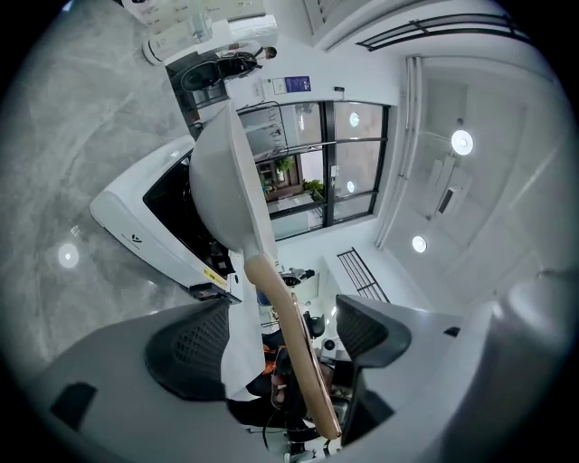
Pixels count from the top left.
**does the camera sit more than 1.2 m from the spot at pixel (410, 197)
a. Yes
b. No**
a

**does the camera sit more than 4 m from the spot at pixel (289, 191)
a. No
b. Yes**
a

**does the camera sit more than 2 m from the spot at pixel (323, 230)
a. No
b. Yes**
b

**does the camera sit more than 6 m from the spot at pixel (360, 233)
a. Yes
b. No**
b

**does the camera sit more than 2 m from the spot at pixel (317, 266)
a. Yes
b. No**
a

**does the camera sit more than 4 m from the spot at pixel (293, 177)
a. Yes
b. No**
b

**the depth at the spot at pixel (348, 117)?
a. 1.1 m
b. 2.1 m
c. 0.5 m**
b

